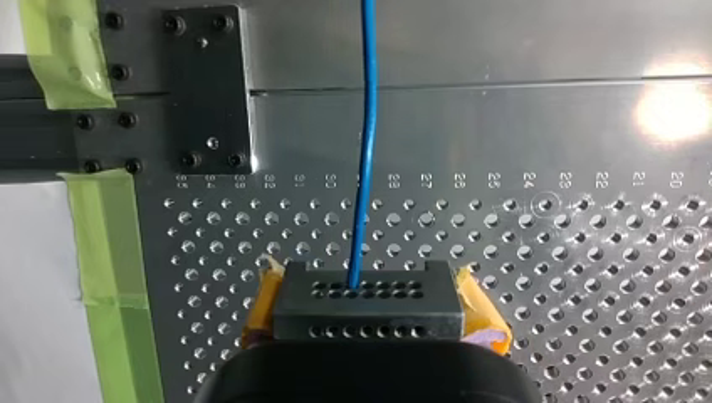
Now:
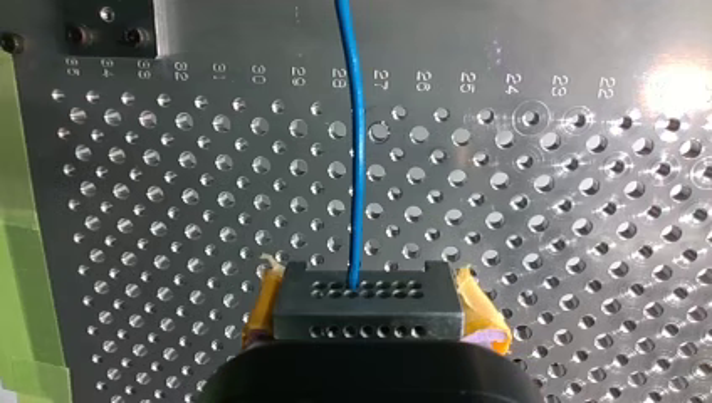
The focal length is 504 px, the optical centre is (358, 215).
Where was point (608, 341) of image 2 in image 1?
[621, 375]
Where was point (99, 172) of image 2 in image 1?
[201, 260]
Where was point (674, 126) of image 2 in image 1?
[656, 206]
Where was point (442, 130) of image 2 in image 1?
[476, 216]
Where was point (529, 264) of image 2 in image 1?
[553, 316]
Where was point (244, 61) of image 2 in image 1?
[319, 172]
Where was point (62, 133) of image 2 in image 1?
[171, 232]
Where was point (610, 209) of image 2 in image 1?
[613, 270]
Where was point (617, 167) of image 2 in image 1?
[615, 237]
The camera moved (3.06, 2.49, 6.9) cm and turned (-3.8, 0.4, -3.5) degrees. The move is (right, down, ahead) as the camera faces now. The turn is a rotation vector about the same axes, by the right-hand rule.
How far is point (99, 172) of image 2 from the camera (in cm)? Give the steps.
In image 1: (201, 260)
Lens distortion: small
With the camera's turn undone = (201, 260) rotated by (3.8, -0.4, 3.5) degrees = (196, 217)
Disparity in x = 196 - 99 = 97 px
Pixels from centre = 196 - 358 = -162 px
Depth = (focal length · move right - pixels from centre · move ahead) / disparity = (504 · 3.06 - (-162) · 6.9) / 97 = (1542.24 - (-1117.8)) / 97 = 2660.04 / 97 = 27.4 cm
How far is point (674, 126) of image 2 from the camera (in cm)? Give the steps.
In image 1: (656, 206)
Lens distortion: small
With the camera's turn undone = (656, 206) rotated by (3.8, -0.4, 3.5) degrees = (653, 191)
Disparity in y = 191 - 126 = 65 px
Pixels from centre = 191 - 215 = -24 px
Depth = (focal length · move down - pixels from centre · move ahead) / disparity = (504 · 2.49 - (-24) · 6.9) / 65 = (1254.96 - (-165.6)) / 65 = 1420.56 / 65 = 21.9 cm
